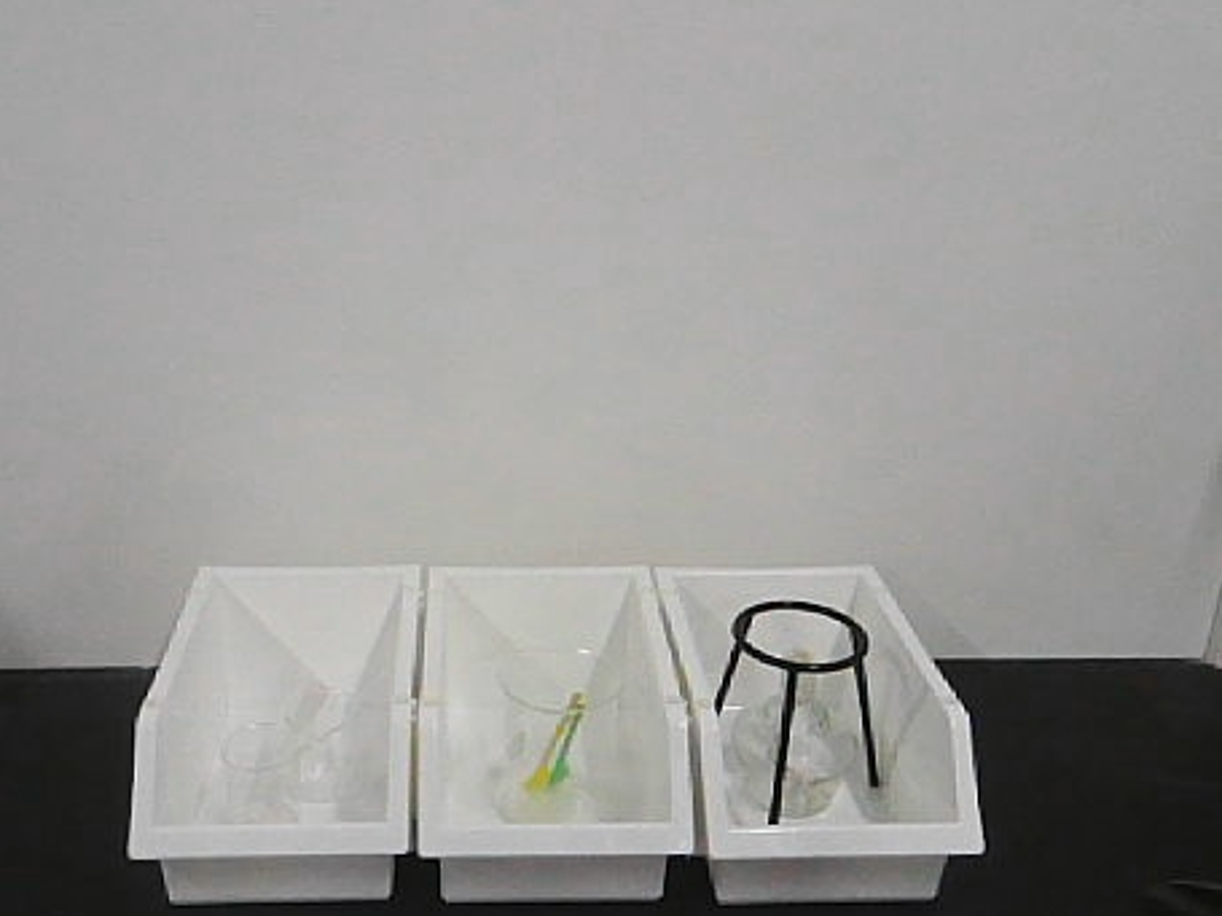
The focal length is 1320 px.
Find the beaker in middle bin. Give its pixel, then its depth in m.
(546, 713), 0.937 m
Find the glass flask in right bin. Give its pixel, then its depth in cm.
(820, 774), 85.3 cm
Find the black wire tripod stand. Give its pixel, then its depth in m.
(772, 605), 0.914 m
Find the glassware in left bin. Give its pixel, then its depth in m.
(269, 769), 0.857 m
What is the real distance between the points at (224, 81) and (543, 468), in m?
0.336
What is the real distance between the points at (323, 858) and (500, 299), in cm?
39.4
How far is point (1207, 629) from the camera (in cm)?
101.1
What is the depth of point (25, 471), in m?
0.947
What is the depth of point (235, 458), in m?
0.942
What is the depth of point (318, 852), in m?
0.736
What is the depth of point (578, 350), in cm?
91.8
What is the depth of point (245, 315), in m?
0.900
